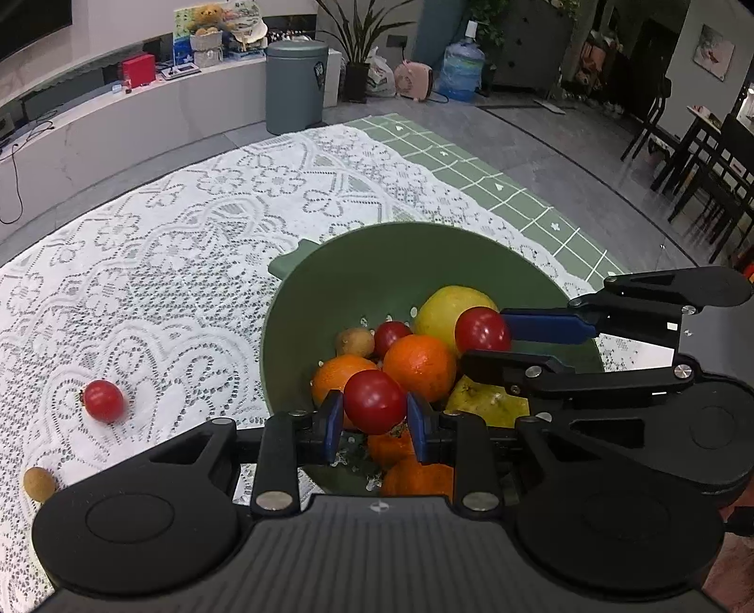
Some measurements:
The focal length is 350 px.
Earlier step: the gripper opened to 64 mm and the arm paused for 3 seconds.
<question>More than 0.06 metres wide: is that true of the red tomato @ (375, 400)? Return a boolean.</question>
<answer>false</answer>
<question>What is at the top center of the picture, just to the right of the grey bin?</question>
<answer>A potted plant</answer>
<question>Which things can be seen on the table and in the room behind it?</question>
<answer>A green bowl of fruit, small red round fruits, a lace tablecloth, a grey bin, a potted plant, a water jug, and dark chairs are in view.</answer>
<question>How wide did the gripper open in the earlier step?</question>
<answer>64 mm</answer>
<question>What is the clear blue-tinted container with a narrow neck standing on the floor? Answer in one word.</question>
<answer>Jug</answer>
